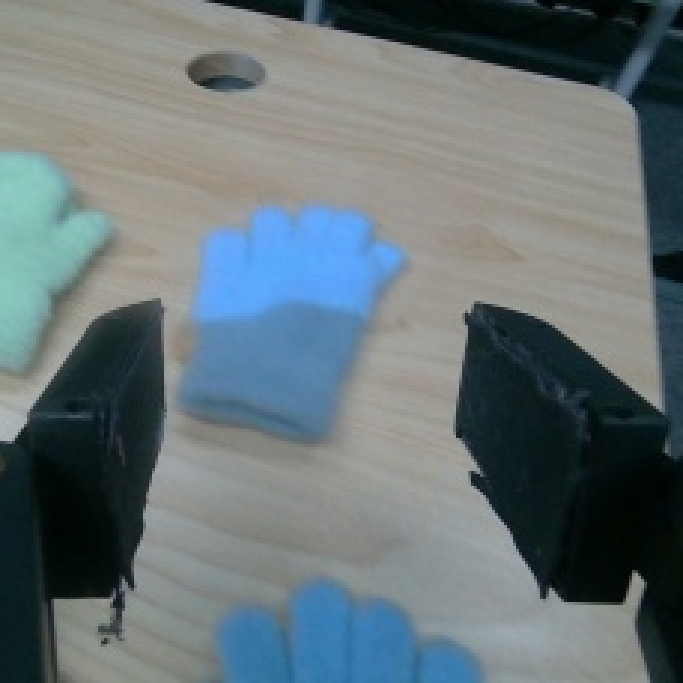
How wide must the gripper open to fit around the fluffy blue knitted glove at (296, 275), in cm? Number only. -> 7.0
